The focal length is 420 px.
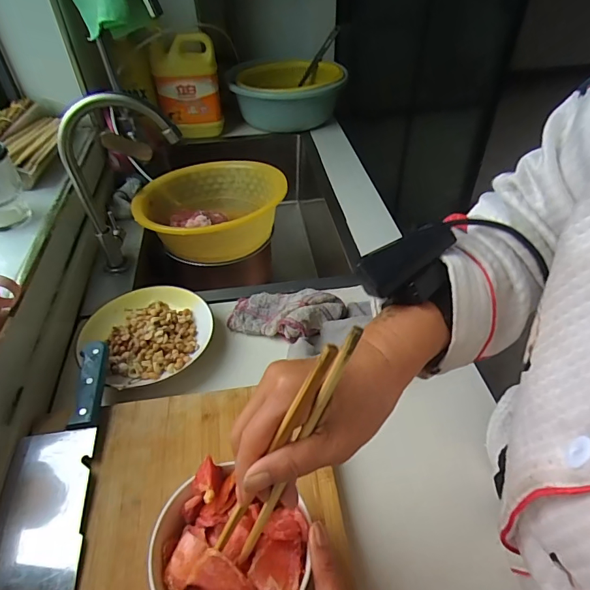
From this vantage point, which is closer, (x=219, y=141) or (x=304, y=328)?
(x=304, y=328)

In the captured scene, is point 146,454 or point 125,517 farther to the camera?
point 146,454

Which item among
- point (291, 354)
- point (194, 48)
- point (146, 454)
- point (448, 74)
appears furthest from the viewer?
point (448, 74)

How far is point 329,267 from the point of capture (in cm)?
108.5

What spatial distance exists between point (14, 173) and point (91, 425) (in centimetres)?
35.2

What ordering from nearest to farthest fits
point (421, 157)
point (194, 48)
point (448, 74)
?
point (194, 48), point (448, 74), point (421, 157)

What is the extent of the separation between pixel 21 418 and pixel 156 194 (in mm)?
511

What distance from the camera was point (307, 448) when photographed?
0.849 ft

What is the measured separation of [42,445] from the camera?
441mm

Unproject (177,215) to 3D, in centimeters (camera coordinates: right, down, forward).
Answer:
(-23.9, -16.2, 85.7)

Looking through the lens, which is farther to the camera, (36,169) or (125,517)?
(36,169)

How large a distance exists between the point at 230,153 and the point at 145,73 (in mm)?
255

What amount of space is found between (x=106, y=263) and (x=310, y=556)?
532 millimetres

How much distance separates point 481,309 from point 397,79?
4.864ft

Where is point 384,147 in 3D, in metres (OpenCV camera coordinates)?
(0.358, -0.590, 1.689)

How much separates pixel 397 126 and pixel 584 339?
1.598m

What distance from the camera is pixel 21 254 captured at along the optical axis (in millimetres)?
612

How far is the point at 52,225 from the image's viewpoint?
632 mm

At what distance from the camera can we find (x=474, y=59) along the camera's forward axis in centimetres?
154.8

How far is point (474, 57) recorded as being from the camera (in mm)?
1553

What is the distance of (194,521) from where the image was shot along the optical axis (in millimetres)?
351

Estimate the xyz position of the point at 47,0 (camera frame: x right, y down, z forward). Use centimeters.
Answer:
(-40.4, -47.9, 68.9)

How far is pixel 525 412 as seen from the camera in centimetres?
23.7
